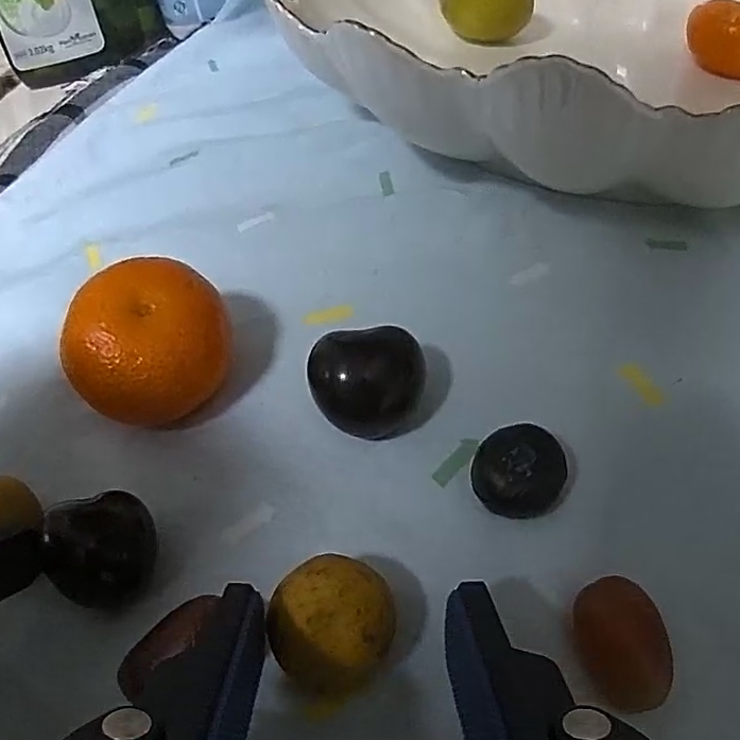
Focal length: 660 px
Measured along the camera's axes, the move that sends the scalloped white bowl at <599, 161> to where the mottled yellow fruit at <331, 623> is comes to 7.5 cm to the left, 11.2 cm down and 5.2 cm back.
Which way the orange at <144, 342> moves to reach the scalloped white bowl at <599, 161>, left or right in the image: right.
Sliding the orange at <144, 342> over to the mottled yellow fruit at <331, 623> would move it in the image in this vertical direction: down.
